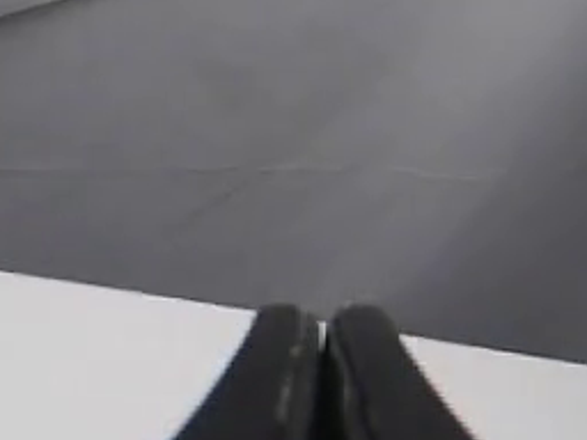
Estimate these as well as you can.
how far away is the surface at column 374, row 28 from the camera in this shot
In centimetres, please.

about 103.4 cm

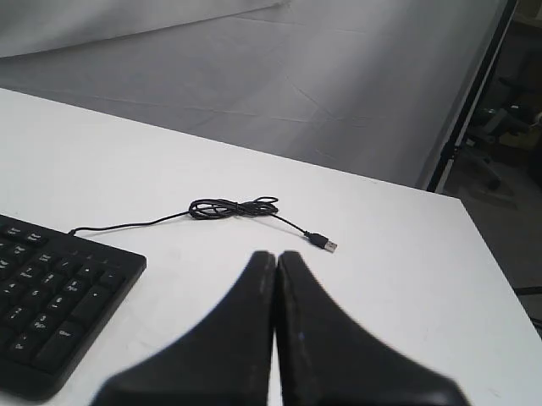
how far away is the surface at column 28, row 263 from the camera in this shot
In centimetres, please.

about 34.7 cm

